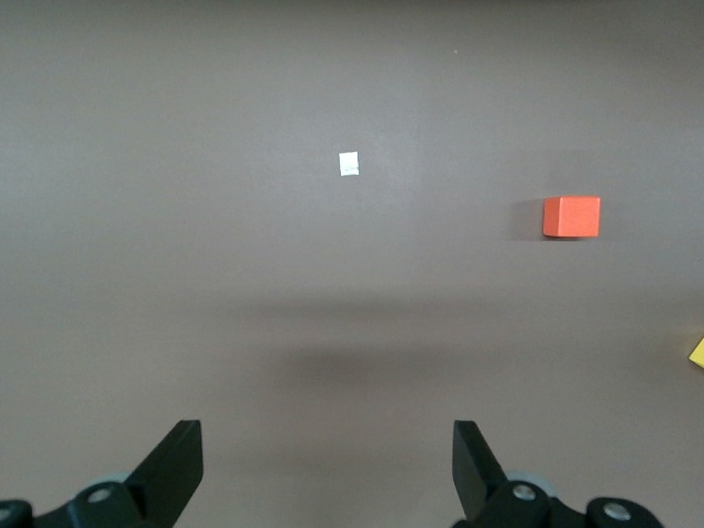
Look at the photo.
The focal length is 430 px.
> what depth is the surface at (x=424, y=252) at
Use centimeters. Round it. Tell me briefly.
Maybe 57 centimeters.
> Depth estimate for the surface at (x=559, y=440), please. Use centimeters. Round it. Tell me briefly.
Depth: 61 centimeters.
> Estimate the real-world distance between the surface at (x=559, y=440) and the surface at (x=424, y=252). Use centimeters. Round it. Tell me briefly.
About 34 centimeters.
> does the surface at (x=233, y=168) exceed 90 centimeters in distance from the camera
no
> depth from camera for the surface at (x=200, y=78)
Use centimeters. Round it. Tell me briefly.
55 centimeters, roughly.
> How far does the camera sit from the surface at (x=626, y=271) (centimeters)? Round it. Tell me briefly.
57 centimeters or so.
